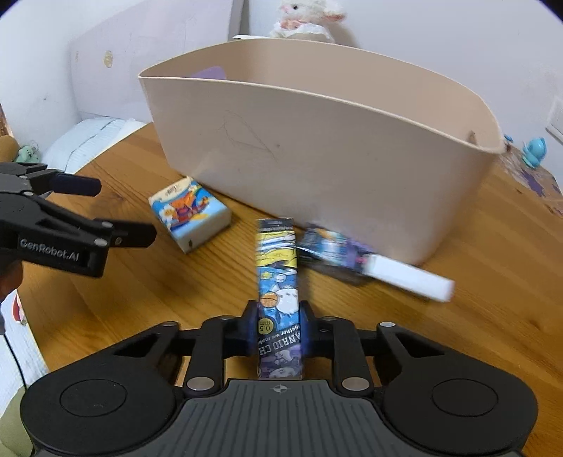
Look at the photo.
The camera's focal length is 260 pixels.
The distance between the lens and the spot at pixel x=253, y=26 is 21.0 in.
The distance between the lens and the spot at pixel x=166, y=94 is 6.2 in.
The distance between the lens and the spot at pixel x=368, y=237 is 6.7 in.
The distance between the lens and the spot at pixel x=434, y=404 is 1.8 in.
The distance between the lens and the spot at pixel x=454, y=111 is 8.1 in.
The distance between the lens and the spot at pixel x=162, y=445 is 1.4 in.
